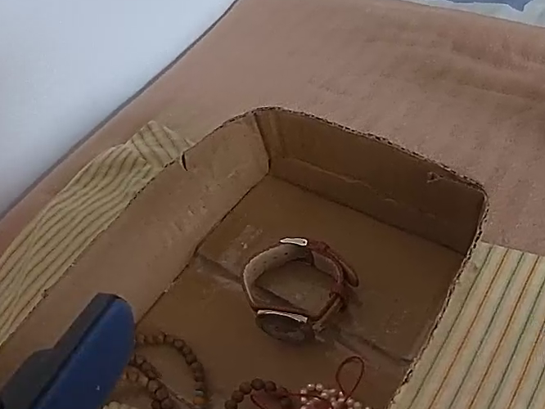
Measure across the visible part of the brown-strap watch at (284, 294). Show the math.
Real size ≈ 5.7 cm
Edge pixels: (257, 322), (331, 248)
Size in the image = √((331 - 257)² + (322 - 248)²) = 105 px
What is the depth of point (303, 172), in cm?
33.3
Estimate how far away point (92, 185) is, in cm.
37.9
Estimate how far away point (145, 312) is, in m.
0.282
